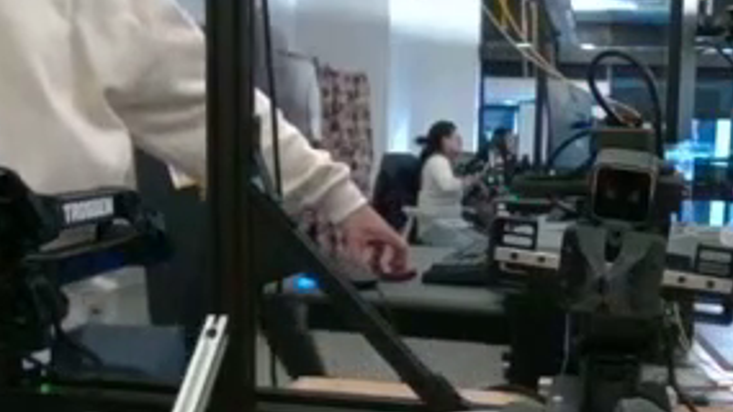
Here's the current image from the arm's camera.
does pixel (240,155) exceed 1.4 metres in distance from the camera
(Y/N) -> N
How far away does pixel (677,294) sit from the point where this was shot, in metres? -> 0.580 metres
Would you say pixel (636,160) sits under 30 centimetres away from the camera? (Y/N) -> N
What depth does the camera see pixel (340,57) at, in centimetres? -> 564.8 centimetres
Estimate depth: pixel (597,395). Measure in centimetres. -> 71.6 centimetres
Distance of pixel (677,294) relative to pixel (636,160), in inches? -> 4.0 inches
